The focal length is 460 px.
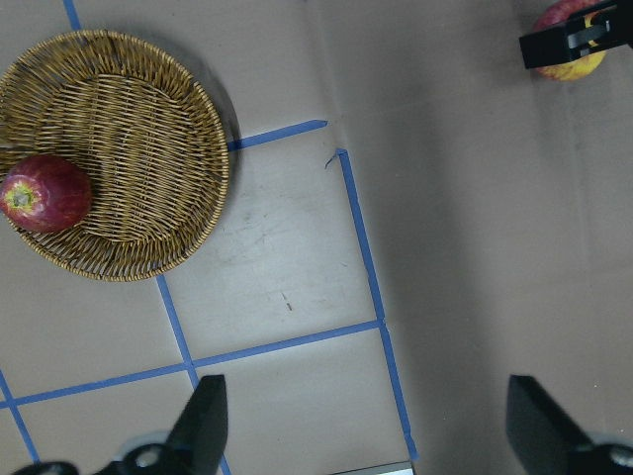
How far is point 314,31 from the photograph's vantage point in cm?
47.2

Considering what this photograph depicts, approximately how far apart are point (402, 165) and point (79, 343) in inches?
17.49

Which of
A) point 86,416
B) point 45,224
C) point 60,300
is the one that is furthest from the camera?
point 86,416

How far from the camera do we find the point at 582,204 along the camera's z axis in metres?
0.510

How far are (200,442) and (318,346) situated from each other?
1.502ft

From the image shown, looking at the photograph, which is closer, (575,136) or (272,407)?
(575,136)

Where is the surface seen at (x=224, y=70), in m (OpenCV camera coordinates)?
(-0.106, -0.175, 0.484)

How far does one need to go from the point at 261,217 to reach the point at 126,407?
1.014 ft

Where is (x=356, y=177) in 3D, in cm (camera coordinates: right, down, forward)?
(3.5, -6.6, 50.9)

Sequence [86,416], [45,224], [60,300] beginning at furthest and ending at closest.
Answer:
[86,416] > [60,300] > [45,224]

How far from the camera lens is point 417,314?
1.798 ft

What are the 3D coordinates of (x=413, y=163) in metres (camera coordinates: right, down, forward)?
(0.097, -0.081, 0.504)

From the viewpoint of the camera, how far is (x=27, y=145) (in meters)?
0.501

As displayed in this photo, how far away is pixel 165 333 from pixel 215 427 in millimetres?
470

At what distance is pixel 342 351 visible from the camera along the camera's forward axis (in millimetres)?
563

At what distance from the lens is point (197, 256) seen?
537 millimetres

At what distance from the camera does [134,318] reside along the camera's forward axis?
55.8 centimetres

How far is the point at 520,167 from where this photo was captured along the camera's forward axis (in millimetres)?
501

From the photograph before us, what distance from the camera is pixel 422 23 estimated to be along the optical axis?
1.533ft

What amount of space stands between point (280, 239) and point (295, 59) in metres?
0.195

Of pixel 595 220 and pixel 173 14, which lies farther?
pixel 595 220

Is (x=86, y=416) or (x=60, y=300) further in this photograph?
(x=86, y=416)

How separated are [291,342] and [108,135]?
0.314 meters
